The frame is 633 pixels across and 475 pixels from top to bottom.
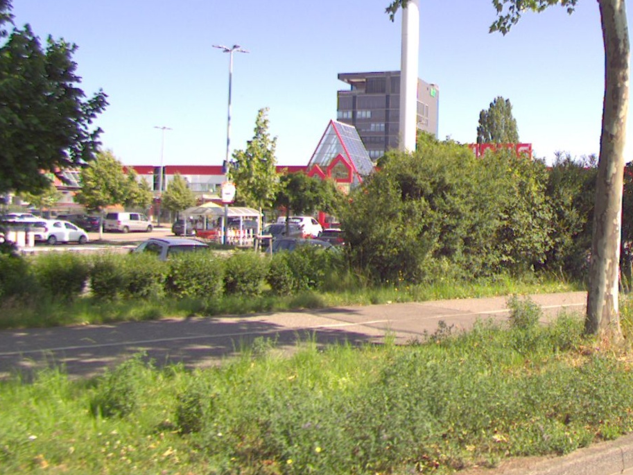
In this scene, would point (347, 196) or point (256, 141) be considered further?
point (256, 141)

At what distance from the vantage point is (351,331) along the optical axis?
9126 mm

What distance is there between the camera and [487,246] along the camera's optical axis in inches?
592

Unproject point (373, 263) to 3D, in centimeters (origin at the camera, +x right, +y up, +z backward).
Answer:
(120, -50, -1411)

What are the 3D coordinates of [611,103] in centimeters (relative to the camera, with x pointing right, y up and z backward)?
(307, 135, -676)

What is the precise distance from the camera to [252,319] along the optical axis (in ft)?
34.3

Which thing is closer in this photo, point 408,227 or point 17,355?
point 17,355

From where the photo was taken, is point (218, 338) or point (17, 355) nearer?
point (17, 355)

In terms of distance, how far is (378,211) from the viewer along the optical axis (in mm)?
13875

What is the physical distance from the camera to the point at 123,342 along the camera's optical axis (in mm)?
8577

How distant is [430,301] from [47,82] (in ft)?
23.6

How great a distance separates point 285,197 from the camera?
41274mm

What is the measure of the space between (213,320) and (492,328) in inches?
160

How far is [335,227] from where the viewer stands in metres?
14.6

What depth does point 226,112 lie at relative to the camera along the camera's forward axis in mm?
44925

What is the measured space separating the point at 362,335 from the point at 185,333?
2.25 meters

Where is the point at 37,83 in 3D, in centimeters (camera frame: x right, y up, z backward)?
(-408, 223, -1119)

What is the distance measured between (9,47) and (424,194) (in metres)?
7.92

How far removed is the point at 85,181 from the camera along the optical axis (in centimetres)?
4903

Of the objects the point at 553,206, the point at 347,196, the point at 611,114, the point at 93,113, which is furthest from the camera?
the point at 553,206

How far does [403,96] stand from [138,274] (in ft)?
77.9

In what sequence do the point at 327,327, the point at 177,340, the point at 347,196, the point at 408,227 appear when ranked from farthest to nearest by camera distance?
1. the point at 347,196
2. the point at 408,227
3. the point at 327,327
4. the point at 177,340

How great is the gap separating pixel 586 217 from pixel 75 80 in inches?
458
